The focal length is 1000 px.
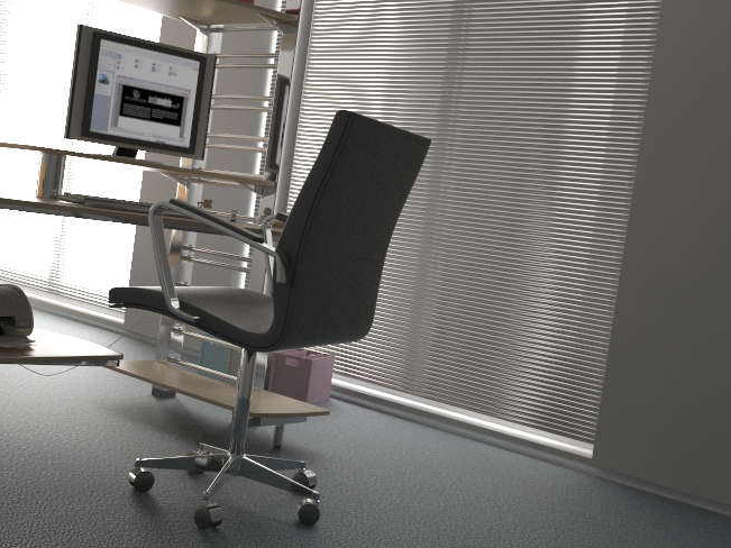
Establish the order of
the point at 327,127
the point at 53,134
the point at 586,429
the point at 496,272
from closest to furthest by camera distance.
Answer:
the point at 586,429 < the point at 496,272 < the point at 327,127 < the point at 53,134

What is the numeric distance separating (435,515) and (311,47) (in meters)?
2.62

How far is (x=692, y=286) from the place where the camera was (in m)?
3.46

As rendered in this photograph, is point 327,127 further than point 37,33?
No

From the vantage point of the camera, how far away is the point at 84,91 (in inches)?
128

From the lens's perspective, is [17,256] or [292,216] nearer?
[292,216]

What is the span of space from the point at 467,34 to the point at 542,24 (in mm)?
350

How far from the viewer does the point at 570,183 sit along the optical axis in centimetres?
384

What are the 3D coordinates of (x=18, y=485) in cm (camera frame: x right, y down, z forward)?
(-90, 55, 254)

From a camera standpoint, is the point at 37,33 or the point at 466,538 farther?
the point at 37,33

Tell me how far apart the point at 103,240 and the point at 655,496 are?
11.9 feet

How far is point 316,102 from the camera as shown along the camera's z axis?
15.4 ft

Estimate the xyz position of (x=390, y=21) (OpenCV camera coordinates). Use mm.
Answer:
(109, -1120, 4429)

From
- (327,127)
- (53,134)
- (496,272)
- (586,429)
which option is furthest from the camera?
(53,134)

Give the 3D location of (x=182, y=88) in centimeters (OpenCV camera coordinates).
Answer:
(-64, -65, 346)

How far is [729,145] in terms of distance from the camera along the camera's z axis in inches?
134

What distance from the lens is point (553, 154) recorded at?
3900mm

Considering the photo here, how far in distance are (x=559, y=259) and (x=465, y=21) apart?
3.60 ft

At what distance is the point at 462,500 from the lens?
9.94 feet

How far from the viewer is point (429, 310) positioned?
13.9 feet

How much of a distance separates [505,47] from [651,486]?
1793 mm

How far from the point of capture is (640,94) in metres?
3.68

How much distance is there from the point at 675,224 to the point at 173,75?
182cm
